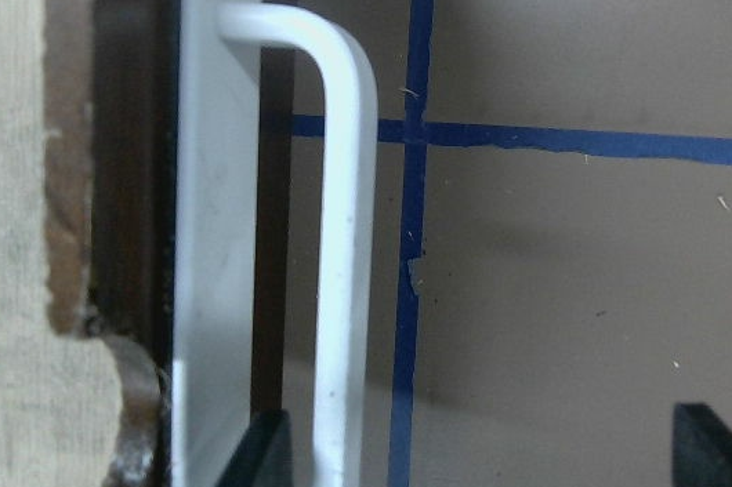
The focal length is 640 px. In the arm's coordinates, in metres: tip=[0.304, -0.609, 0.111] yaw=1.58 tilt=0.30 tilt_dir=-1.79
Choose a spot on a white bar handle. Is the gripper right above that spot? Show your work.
White bar handle: at (339, 271)
Spot straight below the gripper: (538, 320)
Error right in the image ≈ -0.020 m
Error up in the image ≈ 0.043 m
Image right, in the arm's axes = (cos(yaw), sin(yaw)) = (cos(1.58), sin(1.58)) = (-0.009, 1.000)
Image up, in the arm's axes = (-sin(yaw), cos(yaw)) = (-1.000, -0.009)
Move = error right * image right + error up * image up = -0.020 * (-0.009, 1.000) + 0.043 * (-1.000, -0.009) = (-0.043, -0.020) m
Goal = tip + move = (0.304, -0.609) + (-0.043, -0.020) = (0.261, -0.629) m
Length of the move = sqrt((-0.043)^2 + (-0.020)^2) = 0.047 m
Lined up (within 0.02 m)? 0.047 >= 0.02, so no
